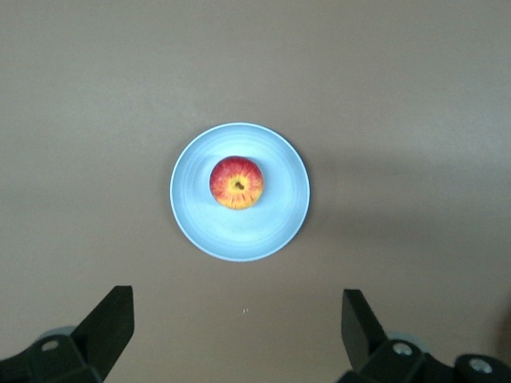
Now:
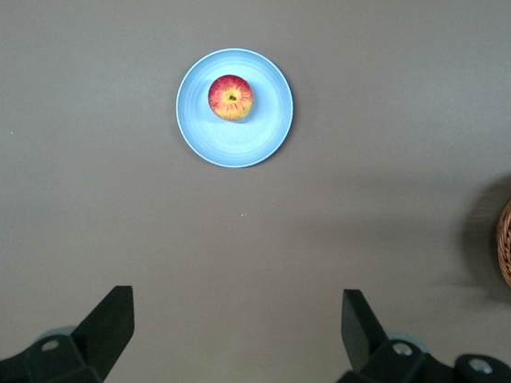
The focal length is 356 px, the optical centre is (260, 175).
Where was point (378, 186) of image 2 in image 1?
[403, 282]
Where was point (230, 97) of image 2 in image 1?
[237, 184]
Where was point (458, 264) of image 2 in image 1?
hidden
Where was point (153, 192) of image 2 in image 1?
[139, 281]
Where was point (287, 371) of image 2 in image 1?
out of view
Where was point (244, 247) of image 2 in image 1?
[245, 347]
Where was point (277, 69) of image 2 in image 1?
[292, 148]
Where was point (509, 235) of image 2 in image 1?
out of view
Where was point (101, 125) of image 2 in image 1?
[80, 201]
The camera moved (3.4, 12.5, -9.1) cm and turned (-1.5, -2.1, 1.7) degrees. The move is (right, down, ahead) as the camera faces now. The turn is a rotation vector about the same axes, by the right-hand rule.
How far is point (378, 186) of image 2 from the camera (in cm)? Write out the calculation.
Same point in image 1: (403, 282)
Lens distortion: small
Without the rotation = (403, 282) rotated by (1.5, 2.1, -1.7) degrees = (420, 269)
Disparity in y = 269 - 186 = 83 px
Pixels from centre = 269 - 175 = 94 px
Depth = (focal length * move down - pixels from centre * move ahead) / disparity = (356 * 12.5 - 94 * (-9.1)) / 83 = (4450 - (-855.4)) / 83 = 5305.4 / 83 = 63.9 cm
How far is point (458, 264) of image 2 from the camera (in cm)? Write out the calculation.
Same point in image 1: hidden, so can't triangulate
Depth ~ 64.1 cm
